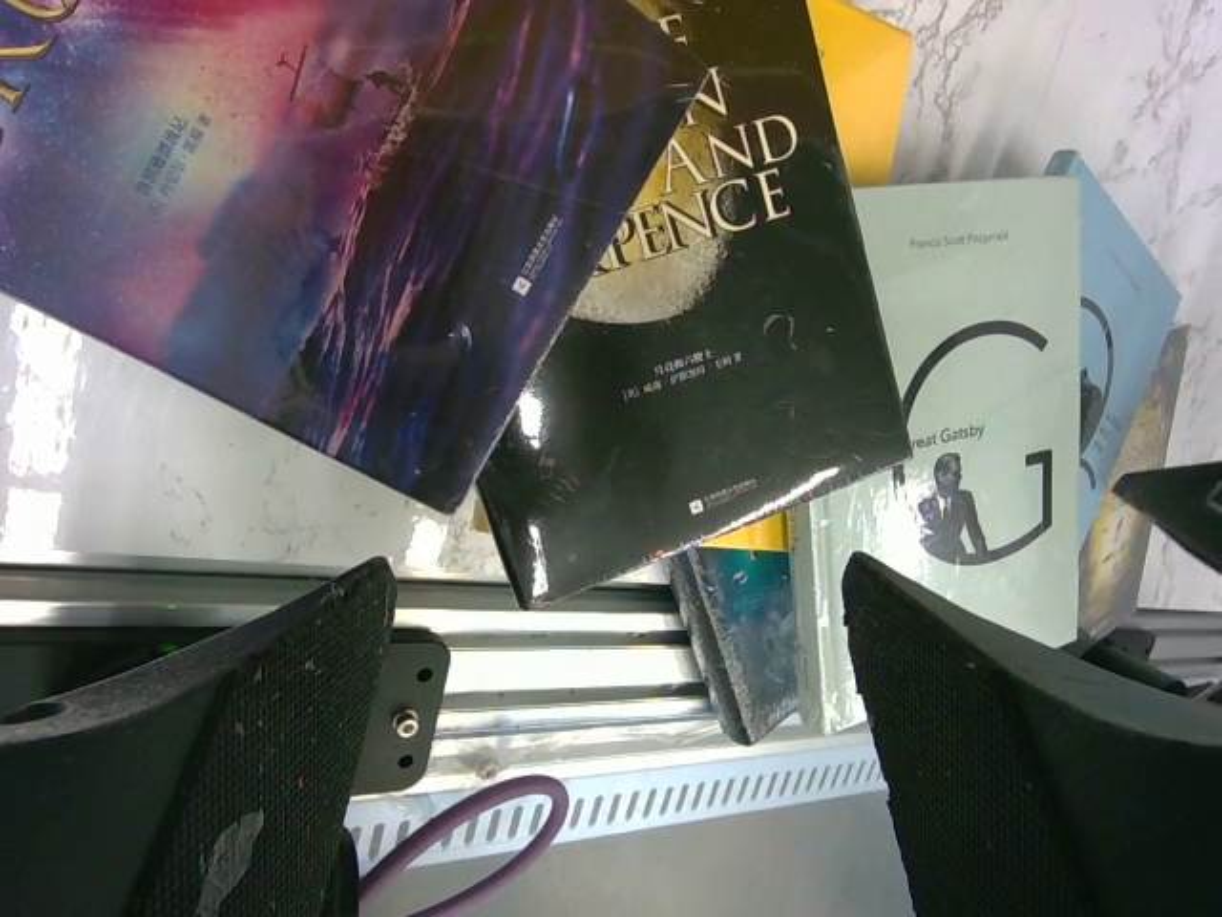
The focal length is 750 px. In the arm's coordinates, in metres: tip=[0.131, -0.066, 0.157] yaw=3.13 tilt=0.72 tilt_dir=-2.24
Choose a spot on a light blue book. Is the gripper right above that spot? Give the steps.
Light blue book: at (1131, 297)
Spot straight below the gripper: (479, 441)
Error right in the picture ≈ 0.364 m
Error up in the picture ≈ 0.020 m
Picture right, in the arm's axes = (cos(yaw), sin(yaw)) = (cos(3.13), sin(3.13)) = (-1.000, 0.012)
Picture up, in the arm's axes = (-sin(yaw), cos(yaw)) = (-0.012, -1.000)
Move = error right * picture right + error up * picture up = 0.364 * (-1.000, 0.012) + 0.020 * (-0.012, -1.000) = (-0.364, -0.016) m
Target = tip + move = (0.131, -0.066) + (-0.364, -0.016) = (-0.233, -0.082) m
Distance to move = sqrt((-0.364)^2 + (-0.016)^2) = 0.364 m
Lined up (within 0.02 m)? 0.364 >= 0.02, so no
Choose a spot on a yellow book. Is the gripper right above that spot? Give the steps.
Yellow book: at (863, 48)
Spot straight below the gripper: (479, 441)
Error right in the picture ≈ 0.174 m
Error up in the picture ≈ 0.124 m
Picture right, in the arm's axes = (cos(yaw), sin(yaw)) = (cos(3.13), sin(3.13)) = (-1.000, 0.012)
Picture up, in the arm's axes = (-sin(yaw), cos(yaw)) = (-0.012, -1.000)
Move = error right * picture right + error up * picture up = 0.174 * (-1.000, 0.012) + 0.124 * (-0.012, -1.000) = (-0.175, -0.122) m
Target = tip + move = (0.131, -0.066) + (-0.175, -0.122) = (-0.044, -0.188) m
Distance to move = sqrt((-0.175)^2 + (-0.122)^2) = 0.213 m
Lined up (within 0.02 m)? 0.213 >= 0.02, so no
